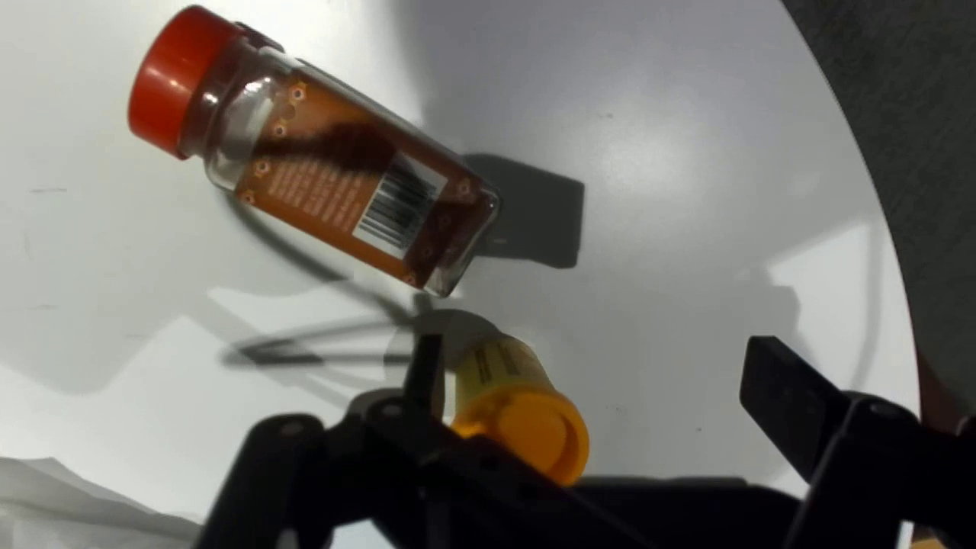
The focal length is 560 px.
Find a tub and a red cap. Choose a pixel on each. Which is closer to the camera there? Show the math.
Tub: pixel (534, 431), depth ≈ 19.7 cm
Red cap: pixel (183, 81), depth ≈ 15.5 cm
Depths: 15.5 < 19.7
Closer to the camera: red cap
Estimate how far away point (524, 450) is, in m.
0.20
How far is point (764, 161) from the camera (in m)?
0.22
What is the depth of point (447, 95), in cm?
20.1
